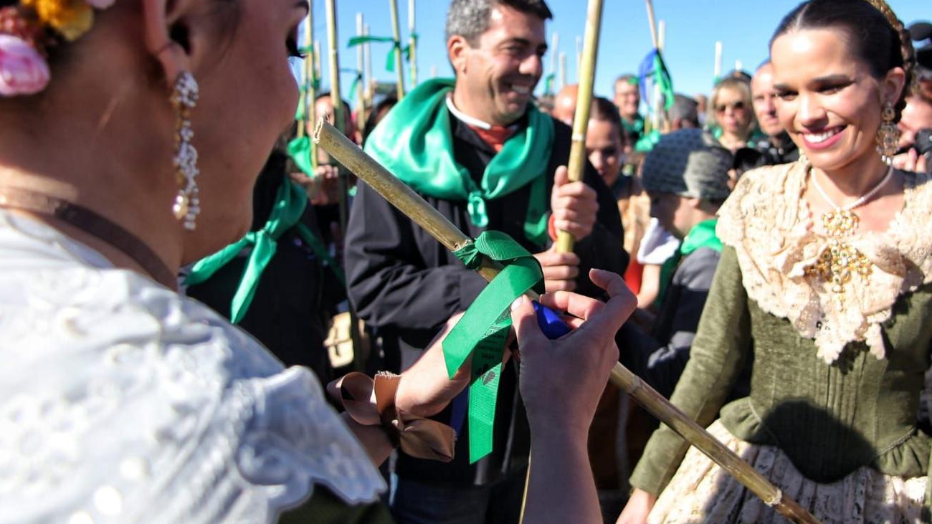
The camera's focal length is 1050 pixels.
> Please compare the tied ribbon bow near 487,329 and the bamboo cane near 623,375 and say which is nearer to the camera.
The tied ribbon bow
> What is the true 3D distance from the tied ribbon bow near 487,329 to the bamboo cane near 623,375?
0.202 metres
